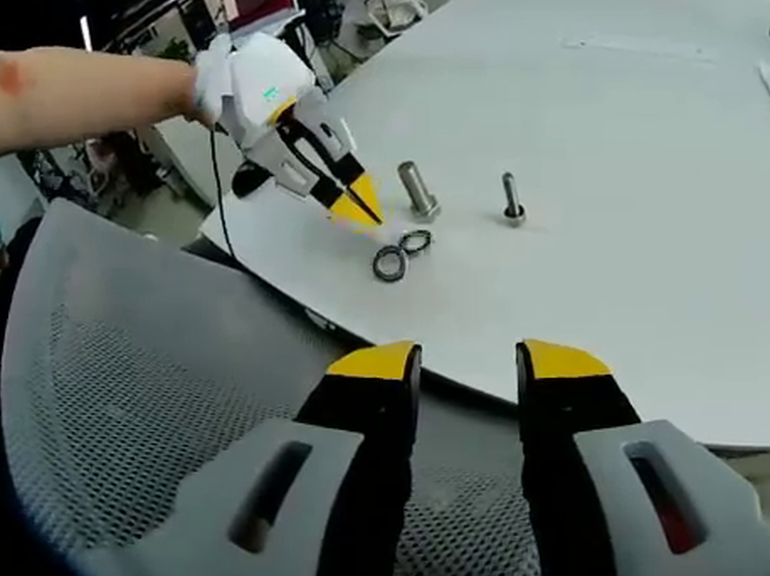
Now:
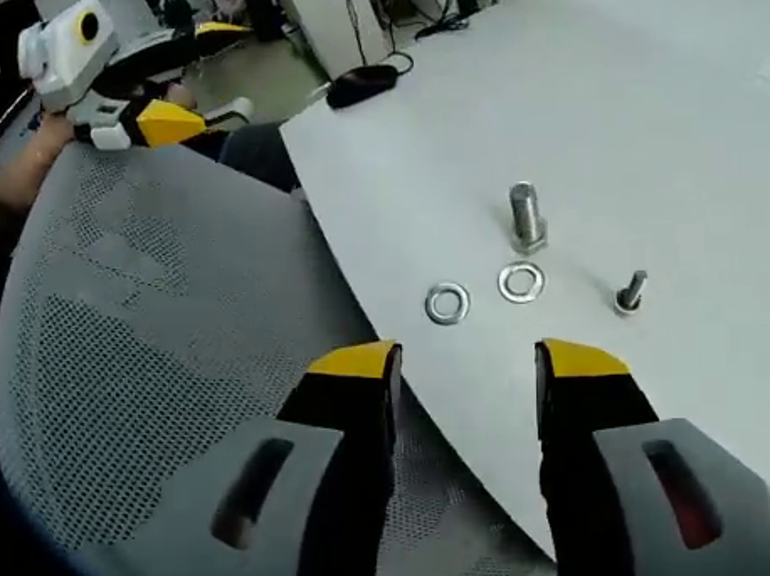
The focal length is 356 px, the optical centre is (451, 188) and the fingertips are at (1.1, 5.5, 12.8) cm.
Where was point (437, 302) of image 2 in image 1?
[382, 262]
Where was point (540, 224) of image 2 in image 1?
[430, 196]
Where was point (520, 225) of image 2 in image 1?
[414, 196]
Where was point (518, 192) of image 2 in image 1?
[402, 167]
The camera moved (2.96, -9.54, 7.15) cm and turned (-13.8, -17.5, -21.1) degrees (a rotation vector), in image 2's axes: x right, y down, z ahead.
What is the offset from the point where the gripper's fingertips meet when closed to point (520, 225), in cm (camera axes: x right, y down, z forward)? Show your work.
Same point in image 1: (414, 196)
Lens distortion: small
Corrected for the turn = (414, 196) rotated by (13.8, 17.5, 21.1) degrees = (538, 116)
Parallax in y = 116 - 225 = -109 px
Pixels from centre = 116 - 188 = -72 px
Depth = (focal length · move down - pixels from centre · move ahead) / parallax = (356 · (-9.54) - (-72) · 7.15) / (-109) = (-3396.24 - (-514.8)) / (-109) = -2881.44 / (-109) = 26.4 cm
Right of the camera = (x - centre x) · depth / focal length = (520 - 451) · 26.4 / 356 = 5.1 cm
Down from the camera = (y - centre y) · depth / focal length = (225 - 188) · 26.4 / 356 = 2.7 cm
From the fingertips = (right, down, depth) - fingertips = (5.1, 2.7, 26.4) - (1.1, 5.5, 12.8) = (4.0, -2.8, 13.6) cm
Between the fingers? no
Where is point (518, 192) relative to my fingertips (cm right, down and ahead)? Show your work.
Same point in image 1: (402, 167)
Lens distortion: small
Corrected for the turn = (402, 167) rotated by (13.8, 17.5, 21.1) degrees = (538, 82)
Parallax in y = 82 - 192 = -110 px
Pixels from centre = 82 - 188 = -106 px
Depth = (focal length · move down - pixels from centre · move ahead) / parallax = (356 · (-9.54) - (-106) · 7.15) / (-110) = (-3396.24 - (-757.9)) / (-110) = -2638.34 / (-110) = 24.0 cm
Right of the camera = (x - centre x) · depth / focal length = (518 - 451) · 24.0 / 356 = 4.5 cm
Down from the camera = (y - centre y) · depth / focal length = (192 - 188) · 24.0 / 356 = 0.3 cm
From the fingertips = (right, down, depth) - fingertips = (4.5, 0.3, 24.0) - (1.1, 5.5, 12.8) = (3.4, -5.2, 11.2) cm
Between the fingers? no
